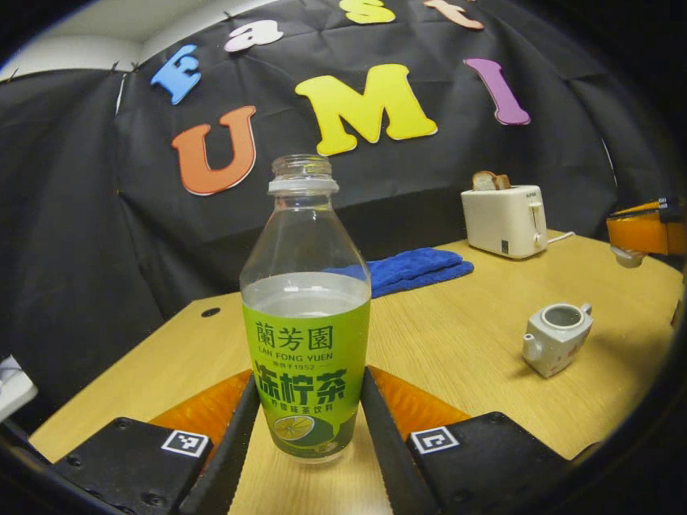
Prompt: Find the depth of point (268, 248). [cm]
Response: 10.7 cm from the camera.

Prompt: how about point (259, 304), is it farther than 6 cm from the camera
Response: Yes

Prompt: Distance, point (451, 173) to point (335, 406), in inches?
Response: Best guess: 30.9 in.

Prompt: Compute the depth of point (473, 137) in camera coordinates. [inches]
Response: Approximately 26.2 in.

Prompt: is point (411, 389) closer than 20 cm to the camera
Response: Yes

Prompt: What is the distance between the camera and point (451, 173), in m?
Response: Roughly 0.710 m.

